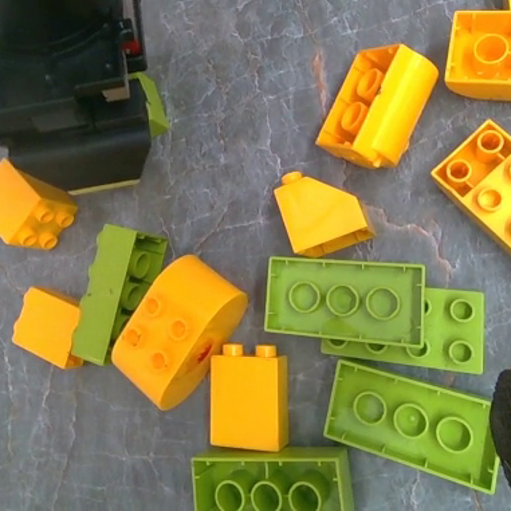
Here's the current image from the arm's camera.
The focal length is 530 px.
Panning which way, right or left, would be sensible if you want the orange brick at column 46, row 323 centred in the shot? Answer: Left.
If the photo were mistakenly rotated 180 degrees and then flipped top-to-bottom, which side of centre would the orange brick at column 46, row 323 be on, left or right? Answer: Right.
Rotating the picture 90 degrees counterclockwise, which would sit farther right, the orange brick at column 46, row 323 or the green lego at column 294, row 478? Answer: The green lego.
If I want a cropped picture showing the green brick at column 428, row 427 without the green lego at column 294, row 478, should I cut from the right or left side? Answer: Left.
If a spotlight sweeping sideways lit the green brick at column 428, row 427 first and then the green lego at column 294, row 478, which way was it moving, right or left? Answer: Left.
